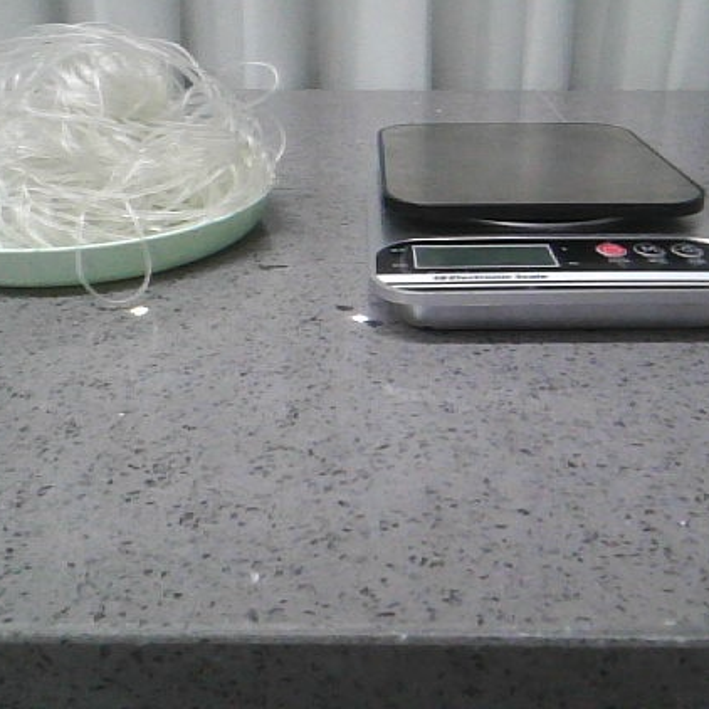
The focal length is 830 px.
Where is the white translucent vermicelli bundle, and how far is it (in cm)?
(101, 141), 35.3 cm
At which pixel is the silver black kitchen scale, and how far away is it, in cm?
(503, 225), 34.7 cm
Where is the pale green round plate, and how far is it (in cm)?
(44, 234), 34.4 cm
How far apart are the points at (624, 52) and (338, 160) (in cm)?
30.6
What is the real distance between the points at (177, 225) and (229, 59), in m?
0.513
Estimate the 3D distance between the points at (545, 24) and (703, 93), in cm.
16.2
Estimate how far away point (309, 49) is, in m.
0.807
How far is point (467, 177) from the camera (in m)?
0.846
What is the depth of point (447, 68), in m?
0.828
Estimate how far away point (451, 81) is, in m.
0.834
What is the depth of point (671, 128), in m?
0.776
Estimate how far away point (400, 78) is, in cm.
76.1
